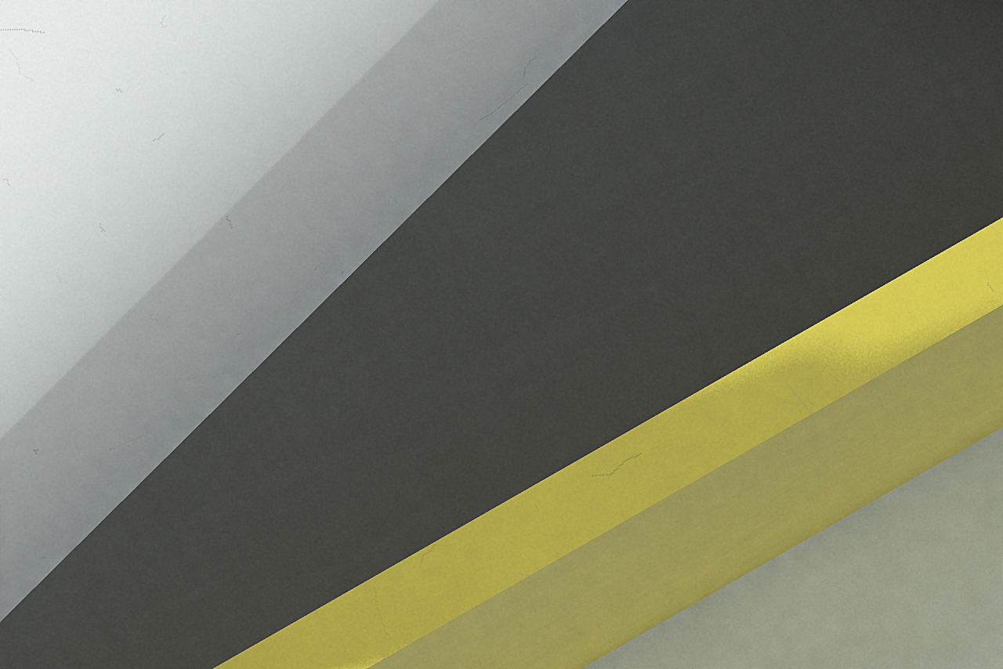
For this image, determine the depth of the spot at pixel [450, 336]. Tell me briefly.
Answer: Maybe 39.6in.
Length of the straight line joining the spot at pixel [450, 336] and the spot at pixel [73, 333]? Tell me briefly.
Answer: Close to 19.3in.
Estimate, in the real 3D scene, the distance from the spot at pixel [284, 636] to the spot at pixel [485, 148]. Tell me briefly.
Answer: About 7.9in apart.
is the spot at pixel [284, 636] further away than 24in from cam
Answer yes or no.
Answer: Yes
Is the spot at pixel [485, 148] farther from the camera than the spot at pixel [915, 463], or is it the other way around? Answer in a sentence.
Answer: I think the spot at pixel [915, 463].
